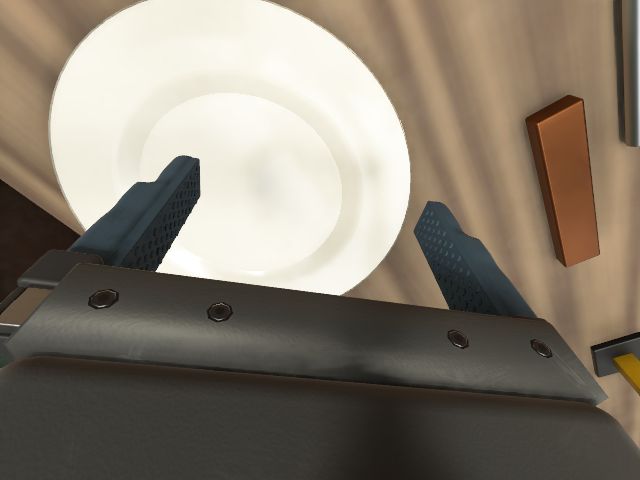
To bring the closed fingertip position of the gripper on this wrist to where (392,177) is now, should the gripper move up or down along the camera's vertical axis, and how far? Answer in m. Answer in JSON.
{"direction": "up", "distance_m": 0.025}

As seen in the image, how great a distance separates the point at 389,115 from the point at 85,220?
0.24 m

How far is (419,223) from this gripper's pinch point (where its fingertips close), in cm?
5.5

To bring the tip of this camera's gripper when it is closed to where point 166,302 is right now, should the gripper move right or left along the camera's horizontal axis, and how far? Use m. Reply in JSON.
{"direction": "left", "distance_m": 0.027}

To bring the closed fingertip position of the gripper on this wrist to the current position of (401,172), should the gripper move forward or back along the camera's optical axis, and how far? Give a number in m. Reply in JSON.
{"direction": "forward", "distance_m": 0.070}

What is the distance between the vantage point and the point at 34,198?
0.25 metres

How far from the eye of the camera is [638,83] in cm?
19.4

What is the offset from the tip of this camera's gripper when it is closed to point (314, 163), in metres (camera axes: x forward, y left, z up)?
(0.078, 0.002, 0.037)

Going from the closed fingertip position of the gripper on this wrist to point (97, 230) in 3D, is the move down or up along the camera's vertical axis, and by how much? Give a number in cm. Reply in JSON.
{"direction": "down", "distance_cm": 1.8}

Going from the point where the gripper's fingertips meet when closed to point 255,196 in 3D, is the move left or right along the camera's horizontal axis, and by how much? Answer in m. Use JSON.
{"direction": "left", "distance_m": 0.050}

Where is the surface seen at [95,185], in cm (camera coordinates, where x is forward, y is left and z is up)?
(22.3, 16.5, 4.0)

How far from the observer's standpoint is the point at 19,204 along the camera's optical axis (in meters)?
1.10

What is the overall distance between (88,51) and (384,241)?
0.23 metres

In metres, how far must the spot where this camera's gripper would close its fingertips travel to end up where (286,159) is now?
0.09

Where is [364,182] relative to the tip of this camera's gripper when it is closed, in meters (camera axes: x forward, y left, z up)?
(0.077, -0.035, 0.022)

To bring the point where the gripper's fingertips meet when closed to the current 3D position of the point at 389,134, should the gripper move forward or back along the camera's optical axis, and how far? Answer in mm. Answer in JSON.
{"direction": "forward", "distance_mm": 54}

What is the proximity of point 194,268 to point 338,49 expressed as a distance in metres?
0.21

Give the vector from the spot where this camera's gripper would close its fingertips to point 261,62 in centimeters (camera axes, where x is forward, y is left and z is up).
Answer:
(2.8, 3.3, 8.4)

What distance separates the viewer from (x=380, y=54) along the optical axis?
0.19m

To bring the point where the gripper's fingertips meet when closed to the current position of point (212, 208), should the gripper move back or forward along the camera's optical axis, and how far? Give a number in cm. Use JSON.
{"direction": "forward", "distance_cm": 9.9}
